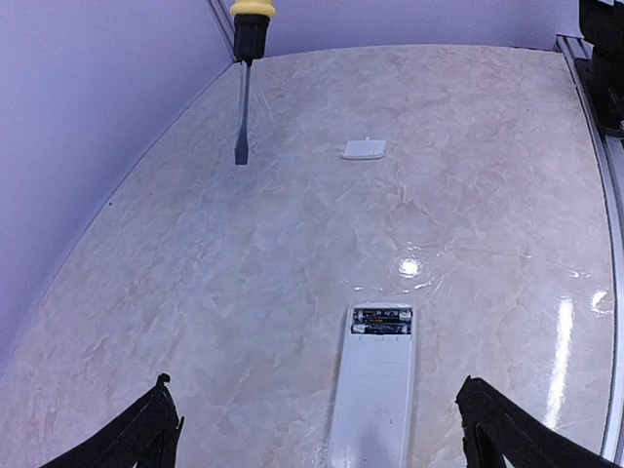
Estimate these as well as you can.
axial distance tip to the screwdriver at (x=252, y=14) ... 0.083 metres.
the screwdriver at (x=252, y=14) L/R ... Left.
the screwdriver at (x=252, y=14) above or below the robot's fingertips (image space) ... Above.
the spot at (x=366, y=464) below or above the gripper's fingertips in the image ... Below.
